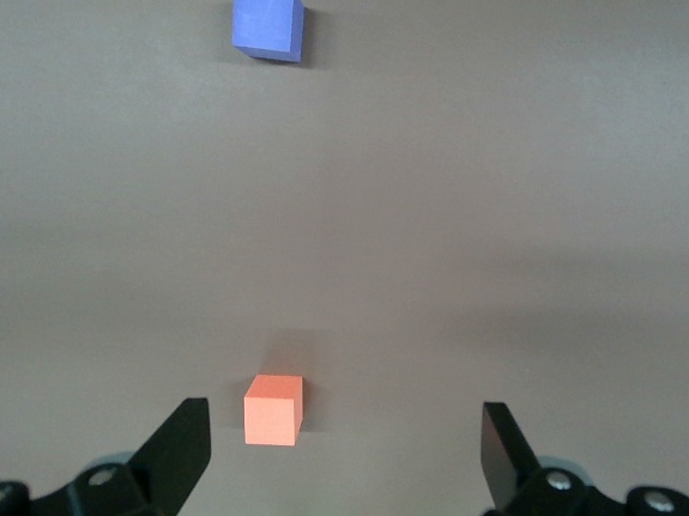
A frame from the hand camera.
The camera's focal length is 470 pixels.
Fingertips: closer than 60 centimetres to the blue block? yes
